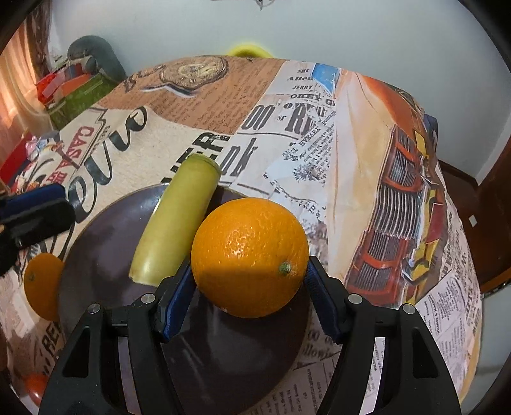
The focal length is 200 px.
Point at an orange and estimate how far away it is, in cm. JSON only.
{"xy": [249, 260], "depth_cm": 8.2}
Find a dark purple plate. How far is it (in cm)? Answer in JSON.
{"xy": [224, 360], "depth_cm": 9.4}
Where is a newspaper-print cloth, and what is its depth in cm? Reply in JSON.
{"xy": [334, 144], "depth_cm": 19.0}
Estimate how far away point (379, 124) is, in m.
0.191
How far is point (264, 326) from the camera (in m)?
0.108
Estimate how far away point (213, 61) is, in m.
0.309
